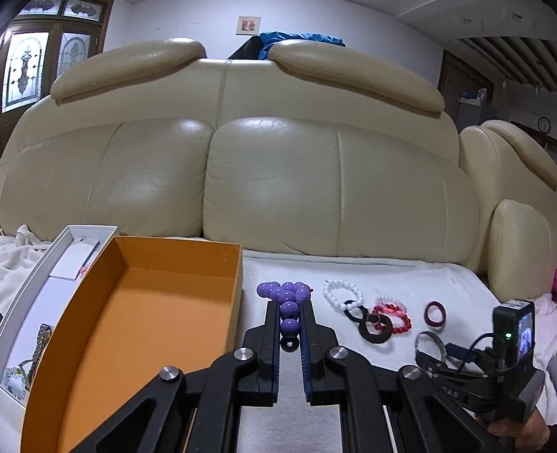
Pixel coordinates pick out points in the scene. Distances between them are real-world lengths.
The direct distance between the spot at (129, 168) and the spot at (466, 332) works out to 68 centimetres.
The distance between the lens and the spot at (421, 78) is 49 centimetres.
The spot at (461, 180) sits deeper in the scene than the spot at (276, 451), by 34 centimetres.
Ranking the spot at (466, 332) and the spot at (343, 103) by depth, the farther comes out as the spot at (343, 103).
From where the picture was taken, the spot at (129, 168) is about 39 centimetres away.
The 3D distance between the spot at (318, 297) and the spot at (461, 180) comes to 51 centimetres.
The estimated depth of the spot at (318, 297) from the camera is 33 centimetres.
